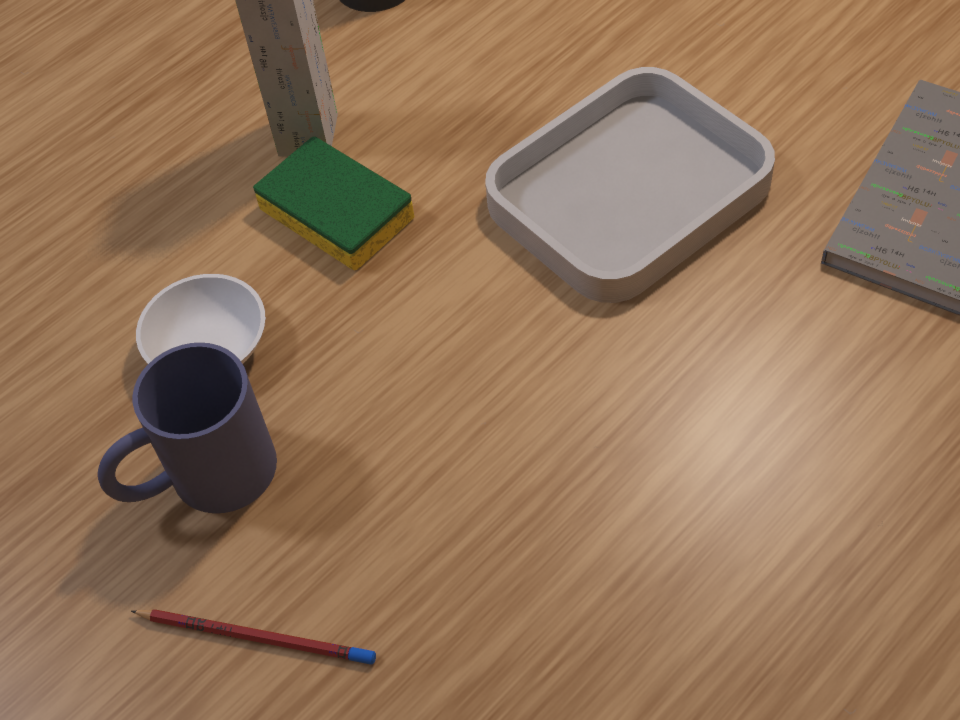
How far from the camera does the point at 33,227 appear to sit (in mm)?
964

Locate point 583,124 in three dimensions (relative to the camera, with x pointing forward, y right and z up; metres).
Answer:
(0.972, 0.075, 0.171)

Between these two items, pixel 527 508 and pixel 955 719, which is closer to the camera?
pixel 955 719

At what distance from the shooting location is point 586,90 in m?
1.00

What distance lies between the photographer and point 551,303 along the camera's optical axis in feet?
2.92

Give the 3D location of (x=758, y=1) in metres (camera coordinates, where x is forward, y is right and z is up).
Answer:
(1.047, 0.218, 0.281)

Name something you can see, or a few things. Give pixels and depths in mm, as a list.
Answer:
- tray (629, 183): 944 mm
- bowl (202, 316): 899 mm

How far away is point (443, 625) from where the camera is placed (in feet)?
2.51

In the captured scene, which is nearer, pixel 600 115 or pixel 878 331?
pixel 878 331

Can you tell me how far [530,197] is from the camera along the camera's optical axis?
3.092 feet

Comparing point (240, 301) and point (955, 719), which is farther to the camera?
point (240, 301)

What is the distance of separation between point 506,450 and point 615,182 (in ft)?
0.76

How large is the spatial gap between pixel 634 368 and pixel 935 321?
0.20 m

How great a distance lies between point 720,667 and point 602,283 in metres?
0.26

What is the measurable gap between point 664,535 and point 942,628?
6.36 inches

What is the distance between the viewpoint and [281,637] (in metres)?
0.76

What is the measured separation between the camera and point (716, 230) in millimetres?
909

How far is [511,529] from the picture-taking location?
0.80m
